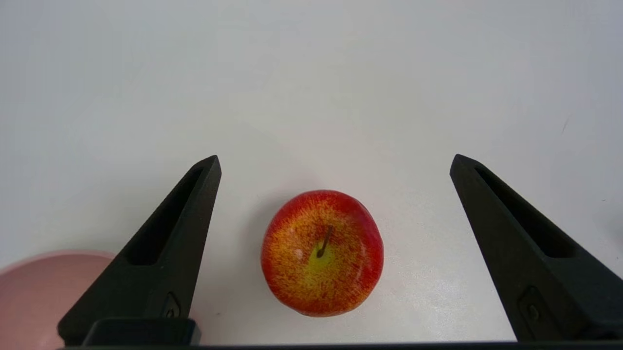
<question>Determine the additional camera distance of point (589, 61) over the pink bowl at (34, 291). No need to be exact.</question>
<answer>approximately 8 cm</answer>
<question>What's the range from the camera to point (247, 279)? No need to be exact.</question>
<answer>approximately 24 cm</answer>
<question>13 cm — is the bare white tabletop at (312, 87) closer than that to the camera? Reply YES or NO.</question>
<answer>NO</answer>
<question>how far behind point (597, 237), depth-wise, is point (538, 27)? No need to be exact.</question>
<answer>approximately 7 cm</answer>
